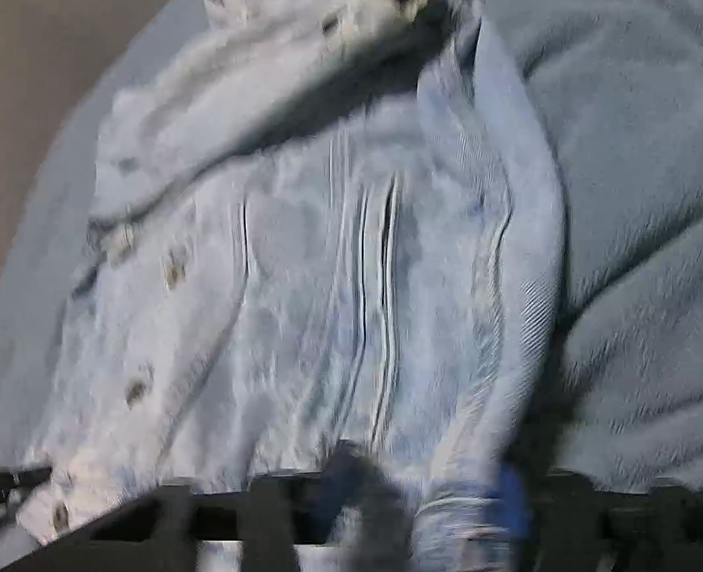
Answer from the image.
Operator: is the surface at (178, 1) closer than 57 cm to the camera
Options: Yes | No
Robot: No
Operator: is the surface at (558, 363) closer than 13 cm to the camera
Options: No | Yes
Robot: No
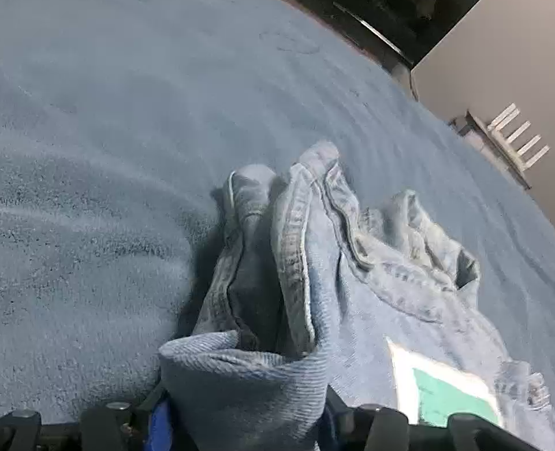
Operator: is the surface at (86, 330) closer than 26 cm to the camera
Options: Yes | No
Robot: Yes
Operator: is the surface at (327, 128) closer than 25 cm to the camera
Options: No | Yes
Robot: No
